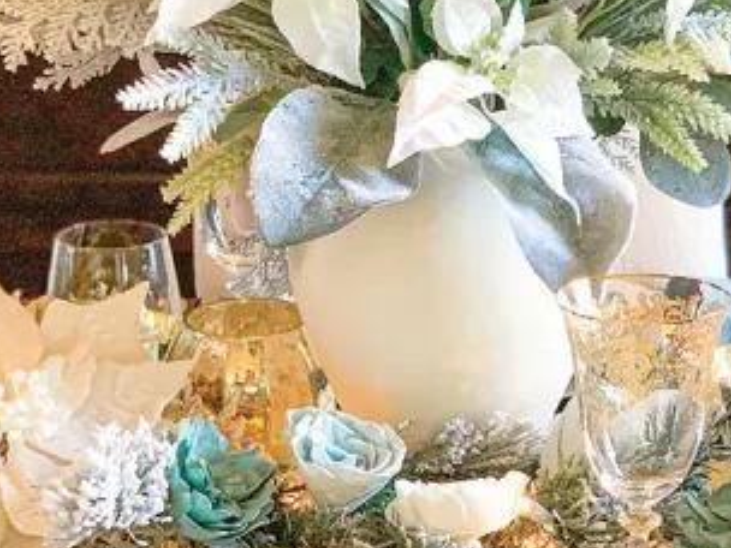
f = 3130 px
distance the white ceramic vase at (x=434, y=311) and the mercury glass votive at (x=253, y=371)
Say it as you would aloud. Seventeen centimetres
At what distance from the camera does the mercury glass votive at (x=253, y=371) appear? Say it as you would aloud. Two hundred twenty-five centimetres
Estimate how far the wine glass at (x=119, y=272) lies from pixel (x=282, y=371) in the physical scene. Say it as you would aloud. Twenty-three centimetres
is pixel (x=239, y=61) further away than 400 centimetres from cam No
need distance pixel (x=424, y=429) to pixel (x=239, y=61)
Say it as you would aloud. Twenty-nine centimetres
